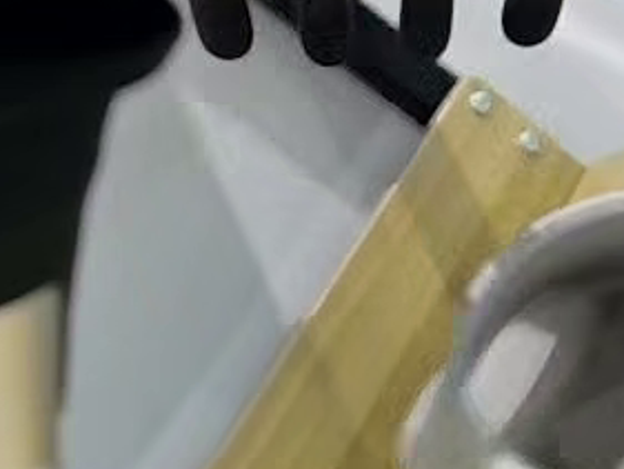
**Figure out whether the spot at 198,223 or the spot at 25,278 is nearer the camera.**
The spot at 25,278.

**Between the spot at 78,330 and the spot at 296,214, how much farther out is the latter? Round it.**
0.07 m.

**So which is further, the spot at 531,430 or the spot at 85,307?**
The spot at 85,307.

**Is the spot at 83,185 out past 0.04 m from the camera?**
Yes.

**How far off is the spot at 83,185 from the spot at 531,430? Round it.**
0.17 m.

